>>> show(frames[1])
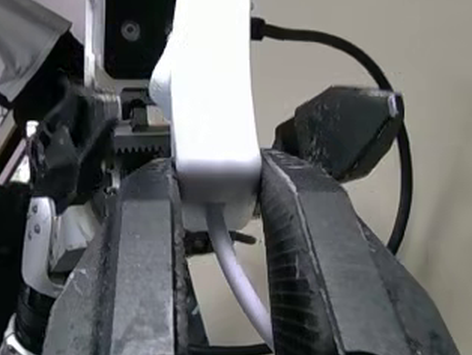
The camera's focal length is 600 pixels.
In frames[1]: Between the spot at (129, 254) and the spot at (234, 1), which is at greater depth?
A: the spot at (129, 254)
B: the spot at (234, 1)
B: the spot at (234, 1)
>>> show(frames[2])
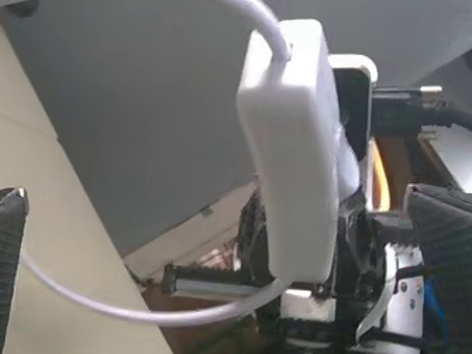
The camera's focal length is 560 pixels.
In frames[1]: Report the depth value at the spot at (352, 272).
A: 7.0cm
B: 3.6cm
A: 7.0cm
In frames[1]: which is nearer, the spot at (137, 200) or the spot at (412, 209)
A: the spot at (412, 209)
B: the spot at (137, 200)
B: the spot at (137, 200)
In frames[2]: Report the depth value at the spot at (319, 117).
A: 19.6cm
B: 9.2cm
B: 9.2cm
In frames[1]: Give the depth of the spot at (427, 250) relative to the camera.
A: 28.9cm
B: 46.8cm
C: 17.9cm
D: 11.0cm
A: 28.9cm
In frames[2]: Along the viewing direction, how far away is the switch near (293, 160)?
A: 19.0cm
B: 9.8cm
B: 9.8cm
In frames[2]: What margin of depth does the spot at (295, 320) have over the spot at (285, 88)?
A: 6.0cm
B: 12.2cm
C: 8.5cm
B: 12.2cm
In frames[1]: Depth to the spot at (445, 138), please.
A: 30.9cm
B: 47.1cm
A: 30.9cm
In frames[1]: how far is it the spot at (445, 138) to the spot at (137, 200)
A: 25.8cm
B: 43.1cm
A: 25.8cm
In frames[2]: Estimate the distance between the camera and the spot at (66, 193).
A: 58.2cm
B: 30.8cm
A: 58.2cm
